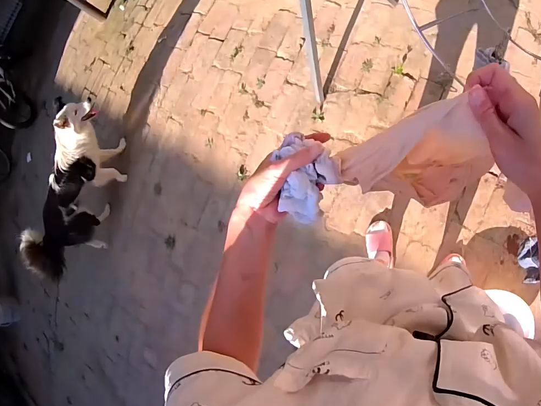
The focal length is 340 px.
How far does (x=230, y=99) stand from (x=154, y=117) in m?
0.527

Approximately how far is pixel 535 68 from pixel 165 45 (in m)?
2.009

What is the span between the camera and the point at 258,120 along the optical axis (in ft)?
5.070

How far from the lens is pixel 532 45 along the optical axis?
101.7 centimetres

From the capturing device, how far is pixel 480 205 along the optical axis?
3.694 ft

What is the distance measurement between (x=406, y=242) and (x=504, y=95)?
1.133m

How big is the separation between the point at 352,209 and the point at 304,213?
3.343 feet

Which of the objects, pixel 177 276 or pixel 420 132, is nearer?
pixel 420 132

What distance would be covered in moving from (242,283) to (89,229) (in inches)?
74.18

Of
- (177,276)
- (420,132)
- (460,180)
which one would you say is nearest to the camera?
(420,132)

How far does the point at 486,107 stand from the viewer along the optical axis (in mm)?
216

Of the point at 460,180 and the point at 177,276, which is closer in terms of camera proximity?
the point at 460,180

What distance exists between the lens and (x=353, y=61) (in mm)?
1370

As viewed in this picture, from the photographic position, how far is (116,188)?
6.175 ft

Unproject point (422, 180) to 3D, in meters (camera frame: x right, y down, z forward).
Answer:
(0.190, -0.028, 0.396)

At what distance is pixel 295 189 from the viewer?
0.371m

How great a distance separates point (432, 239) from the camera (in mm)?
1221

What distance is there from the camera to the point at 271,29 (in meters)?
1.552

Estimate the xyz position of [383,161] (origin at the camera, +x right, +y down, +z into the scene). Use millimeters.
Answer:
(116, -43, 336)

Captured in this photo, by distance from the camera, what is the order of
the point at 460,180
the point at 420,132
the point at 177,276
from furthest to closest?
1. the point at 177,276
2. the point at 460,180
3. the point at 420,132

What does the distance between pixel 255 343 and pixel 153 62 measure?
194.9 cm

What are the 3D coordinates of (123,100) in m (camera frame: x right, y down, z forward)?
(-0.968, -0.612, 1.958)
